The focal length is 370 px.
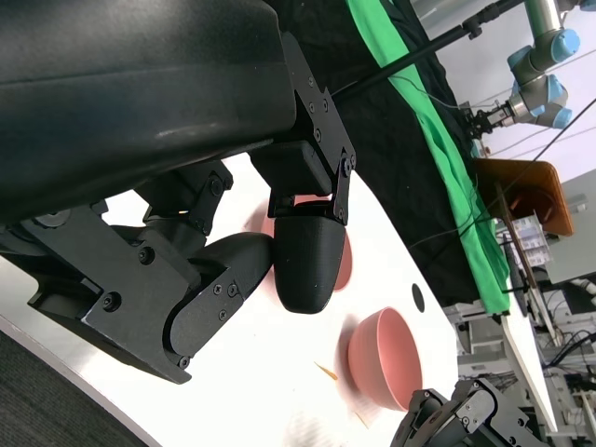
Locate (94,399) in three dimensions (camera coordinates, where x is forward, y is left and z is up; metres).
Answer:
(0.213, 0.121, -0.103)

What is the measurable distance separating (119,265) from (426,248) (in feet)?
3.37

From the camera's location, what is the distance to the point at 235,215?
356 mm

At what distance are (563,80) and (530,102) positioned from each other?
883 mm

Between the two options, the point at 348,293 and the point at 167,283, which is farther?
the point at 348,293

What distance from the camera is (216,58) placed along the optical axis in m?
0.07

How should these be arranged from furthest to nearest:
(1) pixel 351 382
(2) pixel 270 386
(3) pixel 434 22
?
1. (3) pixel 434 22
2. (1) pixel 351 382
3. (2) pixel 270 386

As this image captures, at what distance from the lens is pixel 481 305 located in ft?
3.60

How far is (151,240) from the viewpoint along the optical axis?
0.276 feet

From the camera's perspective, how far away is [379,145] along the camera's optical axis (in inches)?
34.73

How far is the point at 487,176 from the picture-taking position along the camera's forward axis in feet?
3.91

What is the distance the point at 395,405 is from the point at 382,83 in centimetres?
66.4

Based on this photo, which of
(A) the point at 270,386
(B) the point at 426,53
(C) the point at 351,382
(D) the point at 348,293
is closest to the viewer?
(A) the point at 270,386

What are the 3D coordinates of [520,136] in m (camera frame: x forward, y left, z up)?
(1.700, -1.008, 0.405)

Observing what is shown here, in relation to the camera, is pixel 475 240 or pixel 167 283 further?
pixel 475 240

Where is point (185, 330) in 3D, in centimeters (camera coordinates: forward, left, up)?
(9.6, 3.0, -2.8)

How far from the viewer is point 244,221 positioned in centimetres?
36.6

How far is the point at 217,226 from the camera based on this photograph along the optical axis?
13.04 inches

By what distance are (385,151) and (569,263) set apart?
97.3 centimetres

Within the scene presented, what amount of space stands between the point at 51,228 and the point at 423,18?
215.1cm

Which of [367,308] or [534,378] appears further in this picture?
[534,378]

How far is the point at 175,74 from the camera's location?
6.3cm

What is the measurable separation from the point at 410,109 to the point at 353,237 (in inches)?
16.79
